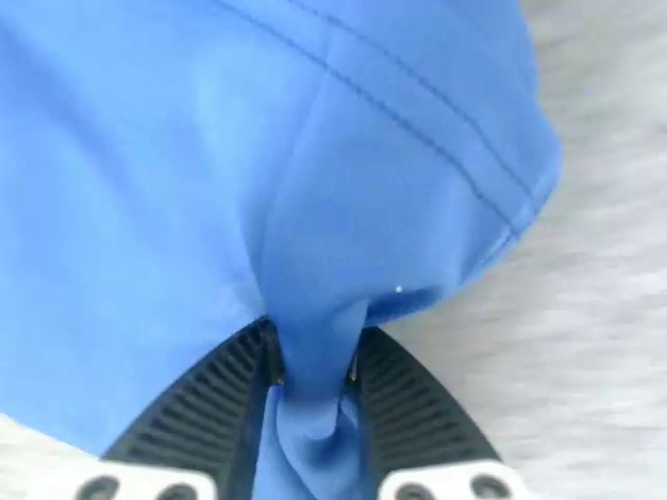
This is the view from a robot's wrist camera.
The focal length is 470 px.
range offset point (20, 385) behind point (401, 435): 7.2cm.
range offset point (646, 416) behind point (604, 107): 3.7cm.
range offset point (582, 451) behind point (208, 373): 7.3cm.
point (453, 411) depth: 9.4cm.
point-to-point distance point (582, 451)–point (401, 435): 12.3cm.
3D distance between point (453, 411) and point (208, 373): 5.2cm.
